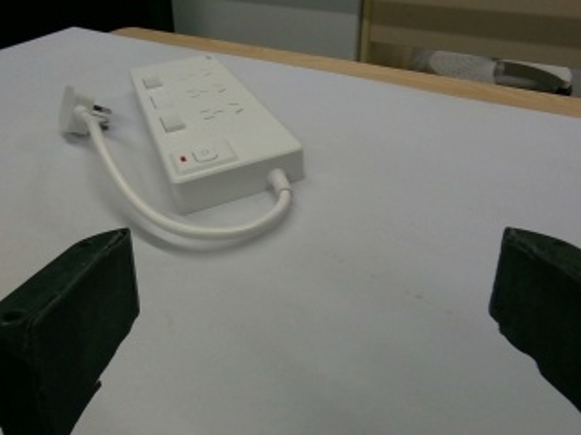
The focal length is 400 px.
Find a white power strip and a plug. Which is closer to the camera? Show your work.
White power strip: pixel (222, 140), depth ≈ 26.2 cm
Plug: pixel (77, 98), depth ≈ 31.0 cm
Compare the depths: 26.2 < 31.0
Answer: white power strip
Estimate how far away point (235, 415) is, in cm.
14.9
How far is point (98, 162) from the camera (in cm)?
29.9
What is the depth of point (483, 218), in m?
0.228
